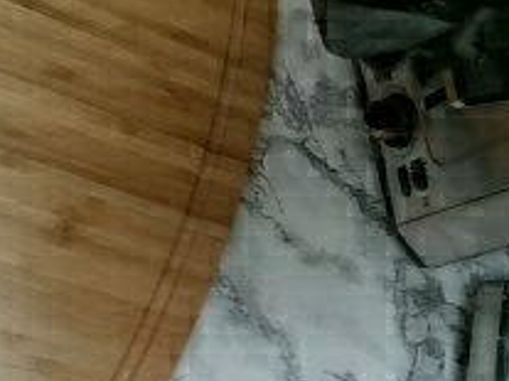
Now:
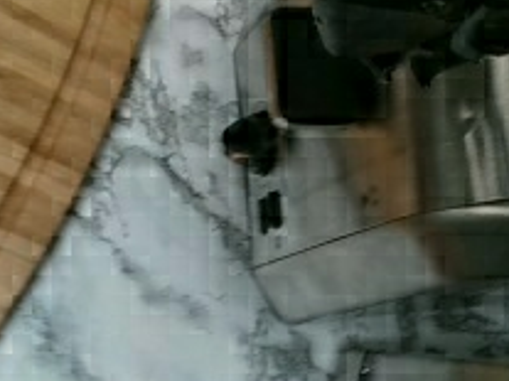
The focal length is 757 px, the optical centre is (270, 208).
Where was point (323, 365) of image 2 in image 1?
[453, 300]
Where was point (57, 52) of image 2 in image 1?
[213, 65]
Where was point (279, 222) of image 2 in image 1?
[425, 184]
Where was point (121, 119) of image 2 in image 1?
[264, 114]
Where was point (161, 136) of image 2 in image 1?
[296, 124]
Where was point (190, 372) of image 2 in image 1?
[350, 317]
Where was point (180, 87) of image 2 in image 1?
[305, 80]
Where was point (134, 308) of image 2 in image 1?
[298, 270]
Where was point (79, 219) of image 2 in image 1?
[245, 202]
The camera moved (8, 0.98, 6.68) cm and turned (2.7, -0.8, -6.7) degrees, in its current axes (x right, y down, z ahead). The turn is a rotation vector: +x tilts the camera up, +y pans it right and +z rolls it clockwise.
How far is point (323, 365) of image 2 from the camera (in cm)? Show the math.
Match in image 1: (453, 300)
Lens distortion: small
With the camera's turn undone = (453, 300) rotated by (-2.7, 0.8, 6.7) degrees = (451, 358)
Disparity in x = 451 - 323 = 128 px
Pixels from centre = 451 - 270 = 181 px
Depth = (focal length * move right - pixels from centre * move ahead) / disparity = (757 * 8 - 181 * 6.68) / 128 = (6056 - 1209.08) / 128 = 4846.92 / 128 = 37.9 cm
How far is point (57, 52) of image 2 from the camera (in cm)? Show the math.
Match in image 1: (213, 65)
Lens distortion: small
With the camera's turn undone = (213, 65) rotated by (-2.7, 0.8, 6.7) degrees = (239, 97)
Disparity in x = 239 - 57 = 182 px
Pixels from centre = 239 - 270 = -31 px
Depth = (focal length * move right - pixels from centre * move ahead) / disparity = (757 * 8 - (-31) * 6.68) / 182 = (6056 - (-207.08)) / 182 = 6263.08 / 182 = 34.4 cm
